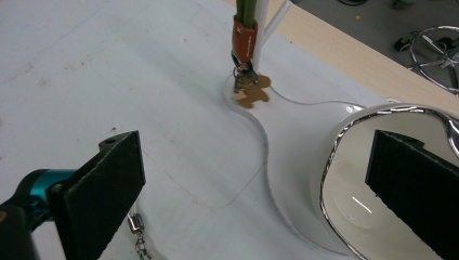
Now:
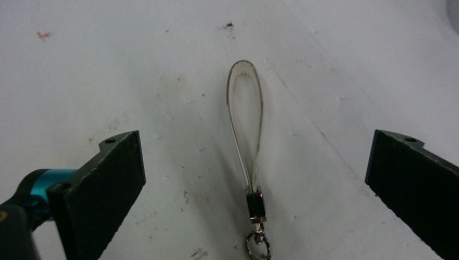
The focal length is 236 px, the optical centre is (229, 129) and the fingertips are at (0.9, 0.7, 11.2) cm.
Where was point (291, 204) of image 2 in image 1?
[158, 217]
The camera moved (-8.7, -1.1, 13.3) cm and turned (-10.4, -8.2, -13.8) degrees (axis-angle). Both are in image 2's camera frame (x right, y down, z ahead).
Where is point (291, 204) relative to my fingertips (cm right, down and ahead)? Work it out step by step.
Same point in image 1: (158, 217)
Lens distortion: small
Without the rotation = (158, 217) rotated by (10.4, 8.2, 13.8) degrees = (183, 155)
Shift in x = 183 − 291 = -108 px
Pixels from centre = 183 − 229 = -46 px
Depth = (focal length × move right − pixels from centre × move ahead) ÷ shift = (236 × (-8.7) − (-46) × 13.3) ÷ (-108) = (-2053.2 − (-611.8)) ÷ (-108) = -1441.4 ÷ (-108) = 13.3 cm
Right of the camera = (x − centre x) × depth ÷ focal length = (291 − 229) × 13.3 ÷ 236 = 3.5 cm
Down from the camera = (y − centre y) × depth ÷ focal length = (204 − 129) × 13.3 ÷ 236 = 4.2 cm
From the fingertips = (right, down, depth) − fingertips = (3.5, 4.2, 13.3) − (0.9, 0.7, 11.2) = (2.6, 3.5, 2.1) cm
Would the fingertips close on that exact spot? no
